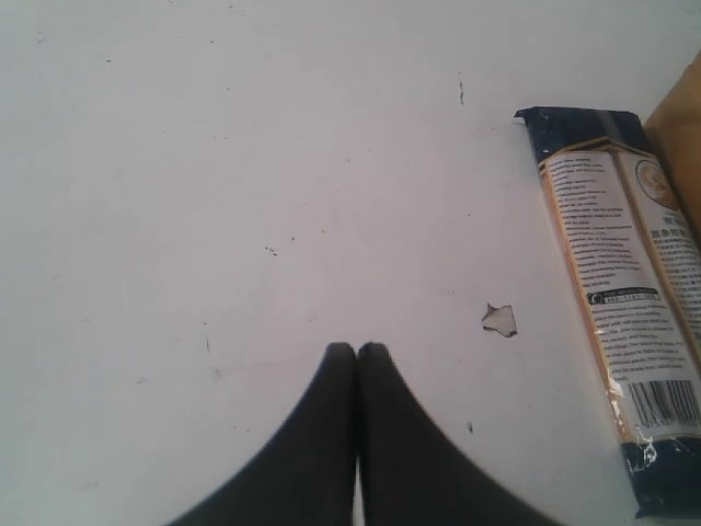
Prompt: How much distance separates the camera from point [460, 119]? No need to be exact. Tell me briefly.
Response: I'd estimate 41 centimeters.

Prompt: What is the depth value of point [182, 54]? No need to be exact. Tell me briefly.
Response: 42 centimeters.

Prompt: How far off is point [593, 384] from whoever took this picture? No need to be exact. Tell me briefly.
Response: 29 centimeters, roughly.

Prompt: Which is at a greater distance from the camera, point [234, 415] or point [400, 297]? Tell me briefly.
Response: Point [400, 297].

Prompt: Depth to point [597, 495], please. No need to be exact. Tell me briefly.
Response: That's 26 centimeters.

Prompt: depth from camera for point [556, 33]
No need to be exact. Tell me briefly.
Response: Somewhere near 50 centimeters.

